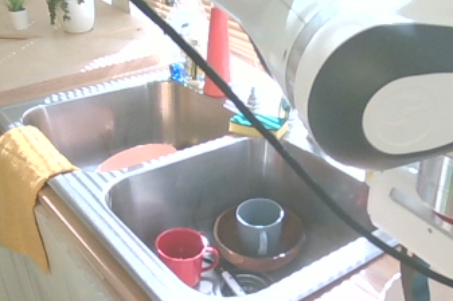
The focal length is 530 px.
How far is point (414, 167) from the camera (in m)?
0.416
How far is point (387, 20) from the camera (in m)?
0.264
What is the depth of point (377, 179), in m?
0.459
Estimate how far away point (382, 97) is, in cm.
27.0
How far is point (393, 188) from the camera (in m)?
0.449
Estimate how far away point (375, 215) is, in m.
0.482
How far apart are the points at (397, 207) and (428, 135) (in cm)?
17.1
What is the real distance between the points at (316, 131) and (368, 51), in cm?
5.1
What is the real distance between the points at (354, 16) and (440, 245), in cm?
21.5
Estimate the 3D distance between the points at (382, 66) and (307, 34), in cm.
5.8
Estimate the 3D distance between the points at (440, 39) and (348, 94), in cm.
5.1
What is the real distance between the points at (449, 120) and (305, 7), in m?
0.111
